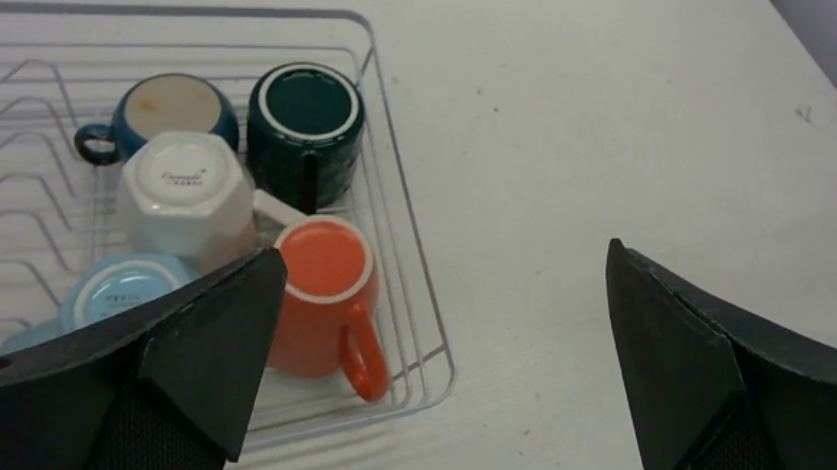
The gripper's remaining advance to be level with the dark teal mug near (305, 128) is 8 inches.
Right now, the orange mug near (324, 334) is 8 inches from the gripper tips.
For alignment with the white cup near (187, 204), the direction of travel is left.
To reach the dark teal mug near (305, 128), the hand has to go left.
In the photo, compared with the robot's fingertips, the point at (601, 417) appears lower.
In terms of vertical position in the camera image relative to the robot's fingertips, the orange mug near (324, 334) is further down.
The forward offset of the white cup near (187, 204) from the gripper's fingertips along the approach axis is 5 inches.
